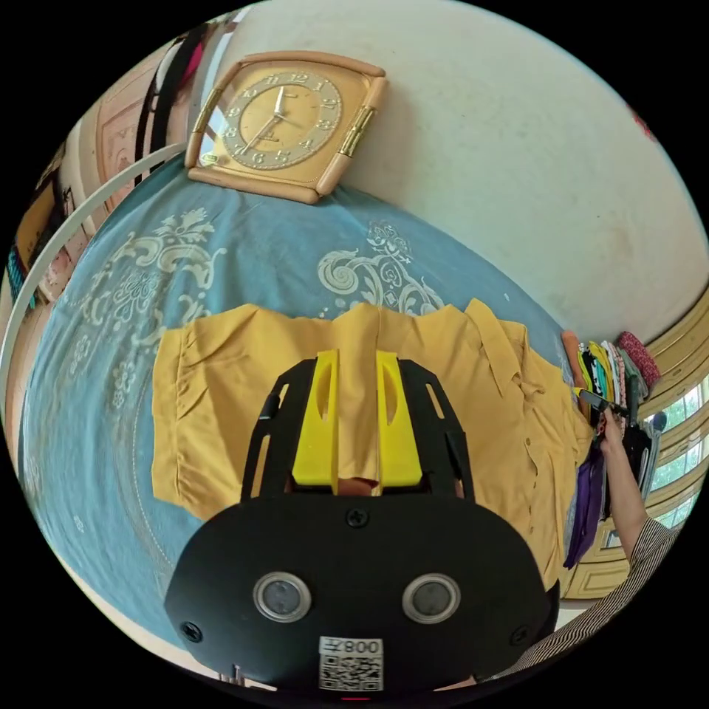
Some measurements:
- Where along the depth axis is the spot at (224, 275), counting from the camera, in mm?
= 208
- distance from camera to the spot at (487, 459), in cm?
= 23.7
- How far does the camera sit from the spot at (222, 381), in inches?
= 6.6
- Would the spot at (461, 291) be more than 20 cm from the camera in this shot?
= Yes.
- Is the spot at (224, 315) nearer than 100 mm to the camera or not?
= No.
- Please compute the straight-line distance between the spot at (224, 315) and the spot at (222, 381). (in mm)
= 67
